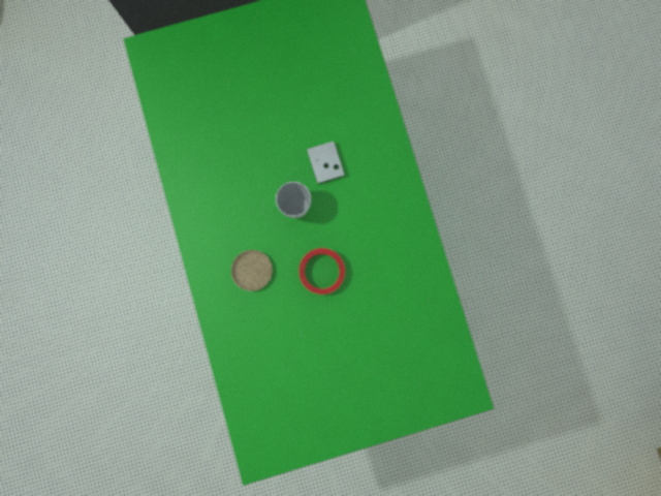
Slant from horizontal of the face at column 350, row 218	0 degrees
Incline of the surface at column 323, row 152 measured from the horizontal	0 degrees
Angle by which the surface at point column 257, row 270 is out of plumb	90 degrees
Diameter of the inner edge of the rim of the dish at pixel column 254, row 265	0.086 m
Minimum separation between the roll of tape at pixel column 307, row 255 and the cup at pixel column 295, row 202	0.075 m
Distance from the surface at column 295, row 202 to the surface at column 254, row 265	0.166 m
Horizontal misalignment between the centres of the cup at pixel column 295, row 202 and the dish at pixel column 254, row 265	0.171 m
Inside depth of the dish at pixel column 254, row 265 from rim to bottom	0.010 m
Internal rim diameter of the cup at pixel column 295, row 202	0.070 m
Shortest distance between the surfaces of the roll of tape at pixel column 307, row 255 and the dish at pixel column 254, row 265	0.058 m
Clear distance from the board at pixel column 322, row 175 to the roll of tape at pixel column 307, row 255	0.144 m
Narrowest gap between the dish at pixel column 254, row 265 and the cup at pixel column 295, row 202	0.096 m
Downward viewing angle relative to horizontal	85 degrees
